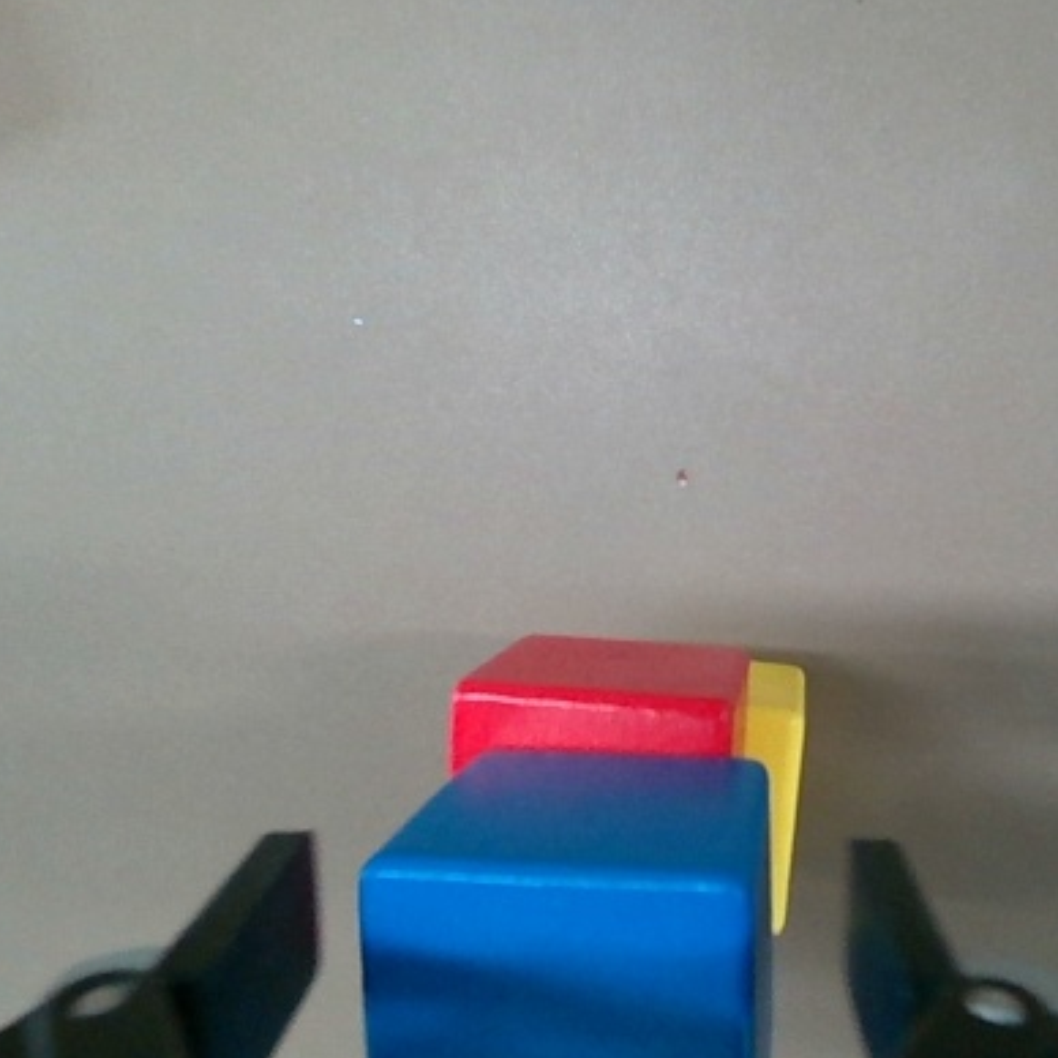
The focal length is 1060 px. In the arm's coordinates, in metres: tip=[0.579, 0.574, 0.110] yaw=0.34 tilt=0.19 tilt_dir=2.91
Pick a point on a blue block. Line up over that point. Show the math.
Blue block: pixel (568, 955)
Where the gripper would land: (591, 879)
Offset right in the picture: about 0.005 m (measured parallel to the ground, though from here the point appears left of the landing spot)
Offset up in the picture: about 0.006 m (measured parallel to the ground, though from here the point appears below the landing spot)
Picture right, in the arm's axes = (cos(yaw), sin(yaw)) = (cos(0.34), sin(0.34)) = (0.943, 0.333)
Picture up, in the arm's axes = (-sin(yaw), cos(yaw)) = (-0.333, 0.943)
Move = offset right * picture right + offset up * picture up = 0.005 * (0.943, 0.333) + 0.006 * (-0.333, 0.943) = (0.003, 0.007) m
Target = tip + move = (0.579, 0.574) + (0.003, 0.007) = (0.582, 0.581) m
Length of the move = sqrt(0.003^2 + 0.007^2) = 0.008 m
Lined up to begin with (within 0.02 m)? 0.008 < 0.02, so yes
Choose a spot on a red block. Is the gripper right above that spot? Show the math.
Red block: pixel (595, 702)
Where the gripper would land: (591, 879)
Offset right in the picture: about -0.001 m
Offset up in the picture: about 0.026 m
Picture right, in the arm's axes = (cos(yaw), sin(yaw)) = (cos(0.34), sin(0.34)) = (0.943, 0.333)
Picture up, in the arm's axes = (-sin(yaw), cos(yaw)) = (-0.333, 0.943)
Move = offset right * picture right + offset up * picture up = -0.001 * (0.943, 0.333) + 0.026 * (-0.333, 0.943) = (-0.010, 0.024) m
Target = tip + move = (0.579, 0.574) + (-0.010, 0.024) = (0.569, 0.598) m
Length of the move = sqrt((-0.010)^2 + 0.024^2) = 0.026 m
Lined up (within 0.02 m)? 0.026 >= 0.02, so no
